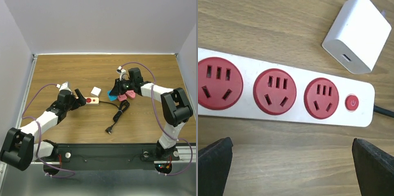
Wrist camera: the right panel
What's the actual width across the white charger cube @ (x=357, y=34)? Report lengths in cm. About 5.7 centimeters, judging by the image.
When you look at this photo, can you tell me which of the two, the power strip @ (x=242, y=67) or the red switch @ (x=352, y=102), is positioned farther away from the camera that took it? The red switch.
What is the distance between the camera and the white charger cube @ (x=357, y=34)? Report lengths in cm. It's about 21.7 centimeters away.
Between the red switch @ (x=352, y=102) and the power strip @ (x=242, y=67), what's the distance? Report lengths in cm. They're about 10.8 centimeters apart.
